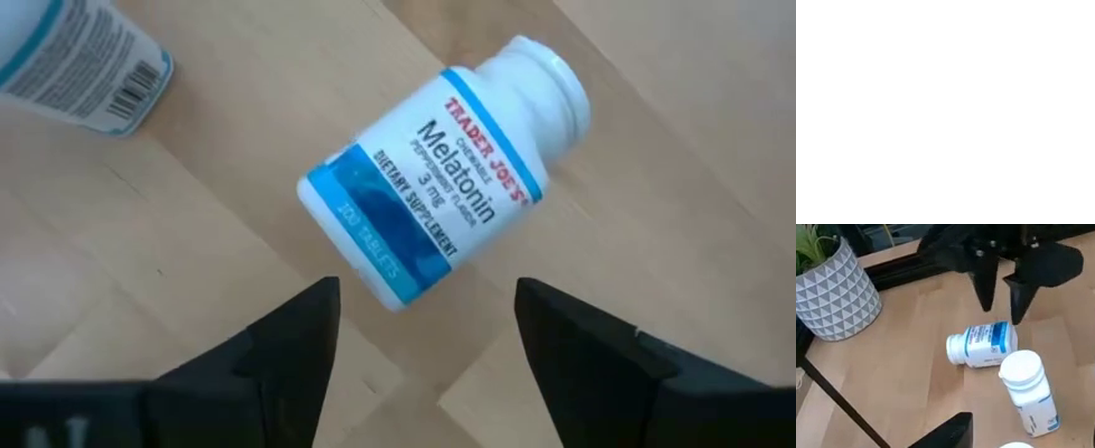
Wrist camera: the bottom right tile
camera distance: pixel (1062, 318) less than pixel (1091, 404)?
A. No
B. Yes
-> A. No
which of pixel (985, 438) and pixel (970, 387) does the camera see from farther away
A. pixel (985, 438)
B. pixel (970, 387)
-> B. pixel (970, 387)
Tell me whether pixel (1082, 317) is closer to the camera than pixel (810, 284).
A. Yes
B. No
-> A. Yes
